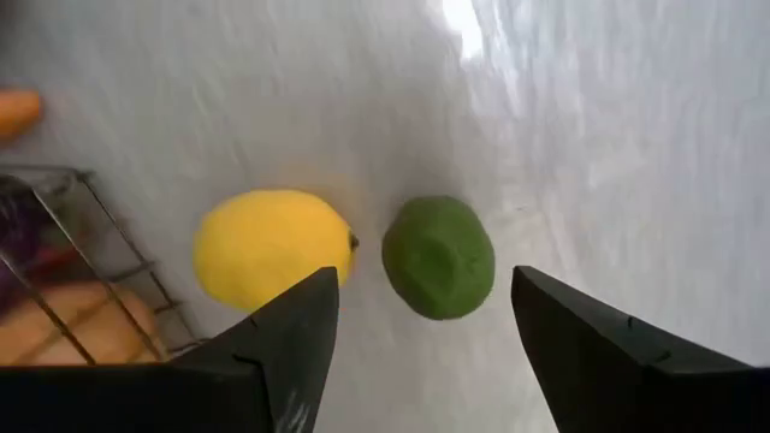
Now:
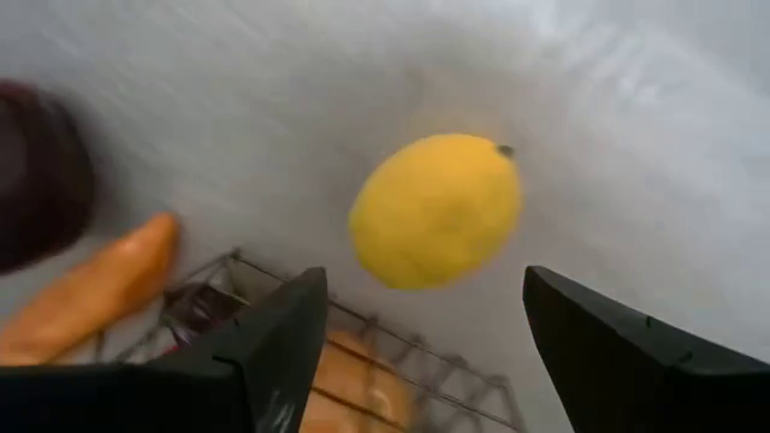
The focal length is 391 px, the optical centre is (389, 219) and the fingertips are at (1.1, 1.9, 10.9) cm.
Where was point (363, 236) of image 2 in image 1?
[208, 249]
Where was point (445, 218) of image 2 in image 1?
[279, 264]
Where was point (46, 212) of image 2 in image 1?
out of view
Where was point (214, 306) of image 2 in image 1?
[25, 214]
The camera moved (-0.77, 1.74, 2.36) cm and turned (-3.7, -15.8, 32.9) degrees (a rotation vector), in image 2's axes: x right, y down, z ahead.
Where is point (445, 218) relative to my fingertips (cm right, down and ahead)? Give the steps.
In image 1: (279, 264)
Lens distortion: small
Corrected for the turn = (279, 264) rotated by (3.7, 15.8, -32.9) degrees = (418, 260)
Shift in y = 260 - 218 = 42 px
Pixels from centre = 260 - 219 = 41 px
Depth = (focal length * move down - pixels from centre * move ahead) / shift = (391 * 1.74 - 41 * 2.36) / 42 = (680.34 - 96.76) / 42 = 583.58 / 42 = 13.9 cm
Right of the camera = (x - centre x) * depth / focal length = (445 - 389) * 13.9 / 391 = 2.0 cm
Down from the camera = (y - centre y) * depth / focal length = (218 - 219) * 13.9 / 391 = 0.0 cm
From the fingertips = (right, down, depth) - fingertips = (2.0, 0.0, 13.9) - (1.1, 1.9, 10.9) = (0.9, -1.9, 3.0) cm
Between the fingers? no
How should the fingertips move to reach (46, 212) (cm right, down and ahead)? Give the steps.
In image 1: out of view, so can't triangulate
Depth by eye ~ 15.0 cm
Right of the camera ~ -13.4 cm
Down from the camera ~ -0.3 cm
From the fingertips = (right, down, depth) - fingertips = (-13.4, -0.3, 15.0) - (1.1, 1.9, 10.9) = (-14.5, -2.2, 4.1) cm
Between the fingers? no
